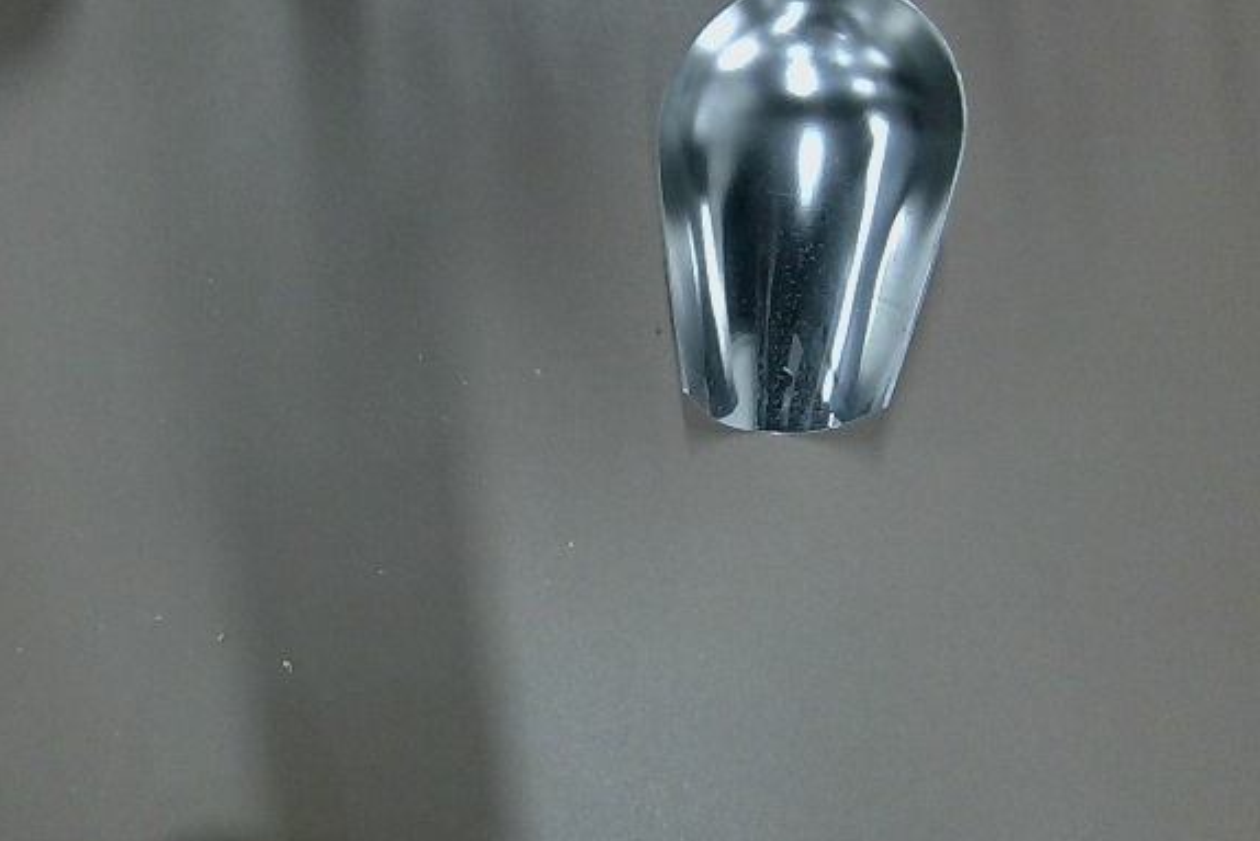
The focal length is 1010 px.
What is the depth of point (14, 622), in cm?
37.9
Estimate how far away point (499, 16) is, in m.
0.364
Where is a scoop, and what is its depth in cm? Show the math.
Position in the image: (811, 222)
Opposite edges: (659, 163), (960, 163)
Apparent size = 960 − 659 = 301 px
Physical size ≈ 9.4 cm
Distance = focal length × physical size / apparent size = 1010 × 9.4 / 301 = 31.5 cm
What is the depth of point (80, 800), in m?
0.379
